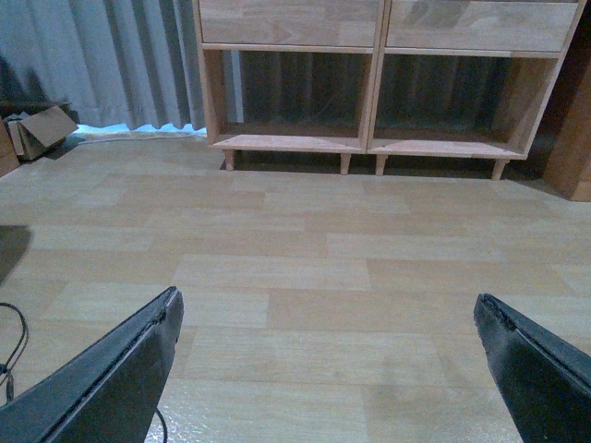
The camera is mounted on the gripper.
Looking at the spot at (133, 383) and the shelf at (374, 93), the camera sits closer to the spot at (133, 383).
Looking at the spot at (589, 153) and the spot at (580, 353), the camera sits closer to the spot at (580, 353).
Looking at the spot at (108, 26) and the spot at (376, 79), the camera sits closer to the spot at (376, 79).
